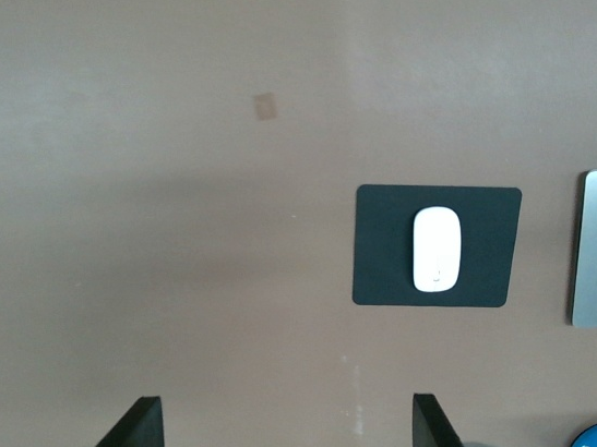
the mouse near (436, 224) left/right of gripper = right
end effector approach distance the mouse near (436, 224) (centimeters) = 37.5
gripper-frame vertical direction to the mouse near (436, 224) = up
